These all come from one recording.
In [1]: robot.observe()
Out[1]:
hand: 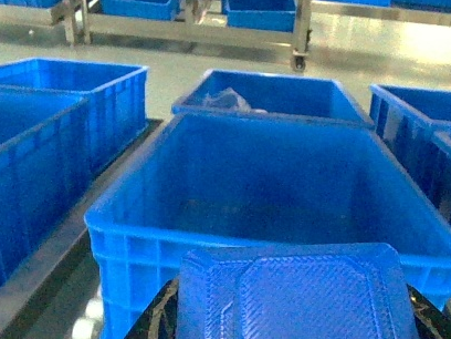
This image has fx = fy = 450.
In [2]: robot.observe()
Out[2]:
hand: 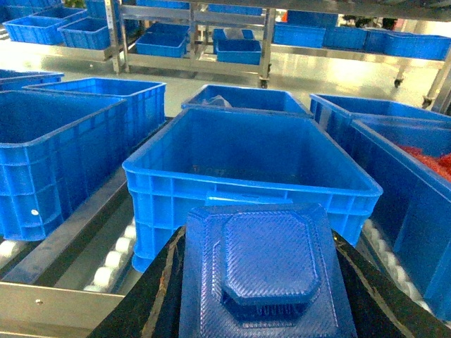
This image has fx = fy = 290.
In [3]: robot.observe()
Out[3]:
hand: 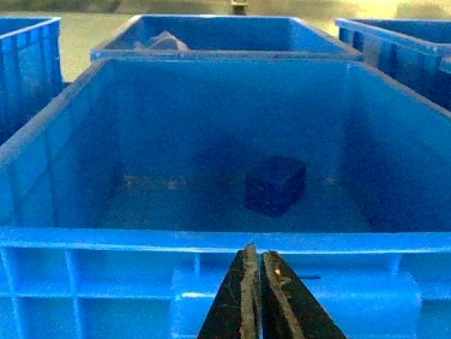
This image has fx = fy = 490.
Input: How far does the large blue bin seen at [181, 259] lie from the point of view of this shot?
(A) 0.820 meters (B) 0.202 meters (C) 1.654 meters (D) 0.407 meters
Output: B
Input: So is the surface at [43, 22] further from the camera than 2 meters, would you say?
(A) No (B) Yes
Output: A
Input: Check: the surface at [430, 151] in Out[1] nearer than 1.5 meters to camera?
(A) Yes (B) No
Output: A
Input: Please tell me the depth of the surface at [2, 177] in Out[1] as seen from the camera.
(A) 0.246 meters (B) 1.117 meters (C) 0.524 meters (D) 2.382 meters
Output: C
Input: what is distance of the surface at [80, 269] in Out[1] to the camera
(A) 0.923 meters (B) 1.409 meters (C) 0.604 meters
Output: C
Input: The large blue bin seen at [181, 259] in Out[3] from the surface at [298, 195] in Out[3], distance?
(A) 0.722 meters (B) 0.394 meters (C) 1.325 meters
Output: B
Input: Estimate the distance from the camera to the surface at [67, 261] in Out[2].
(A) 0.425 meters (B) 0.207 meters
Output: A
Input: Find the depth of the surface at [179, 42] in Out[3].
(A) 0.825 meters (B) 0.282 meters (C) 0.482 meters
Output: A
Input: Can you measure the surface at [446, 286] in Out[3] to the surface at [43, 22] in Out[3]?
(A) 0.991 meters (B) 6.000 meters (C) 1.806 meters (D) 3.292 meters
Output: A
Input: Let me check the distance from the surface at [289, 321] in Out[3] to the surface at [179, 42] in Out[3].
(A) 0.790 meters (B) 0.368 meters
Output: A
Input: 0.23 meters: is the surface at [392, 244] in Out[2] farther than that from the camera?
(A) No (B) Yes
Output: B
